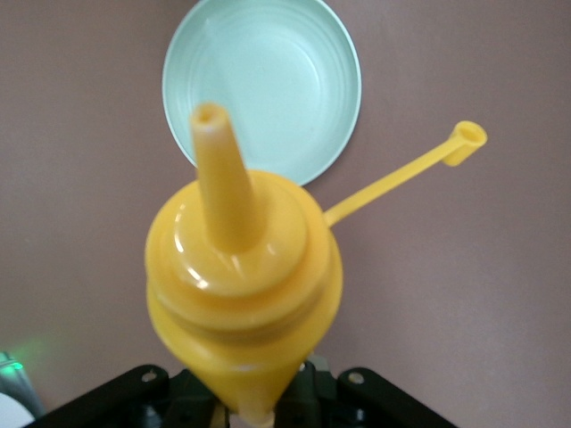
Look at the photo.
Between the point at (493, 155) and the point at (509, 293), how far is it (centimeters)? Answer: I'd say 14.8 cm.
Find a yellow squeeze bottle. Give the pixel, then the depth in centimeters. It may not be in the frame, in which case answer "unknown". Answer: (241, 259), 7.3 cm
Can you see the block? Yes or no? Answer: No.
The mint green plate located at (268, 71) is how far from the camera (centimeters)? It may not be in the frame, in which case answer "unknown". Answer: The camera is 34.9 cm from the mint green plate located at (268, 71).
Say the depth of the point at (308, 349). (in centimeters) Answer: It's about 8.9 cm away.
